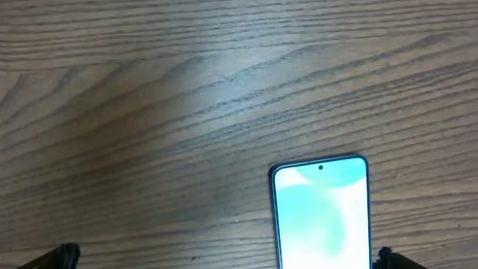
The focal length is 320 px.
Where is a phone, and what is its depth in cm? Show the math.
Location: (319, 186)
Edges: (277, 244), (369, 240)
Size in the image = sqrt((369 - 277)^2 + (244 - 240)^2) = 92 px
Real size ≈ 7.5 cm
Depth = focal length * real size / size in the image = 320 * 7.5 / 92 = 26.1 cm
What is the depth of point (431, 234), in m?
0.27
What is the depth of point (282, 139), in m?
0.24
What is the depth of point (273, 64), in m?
0.23
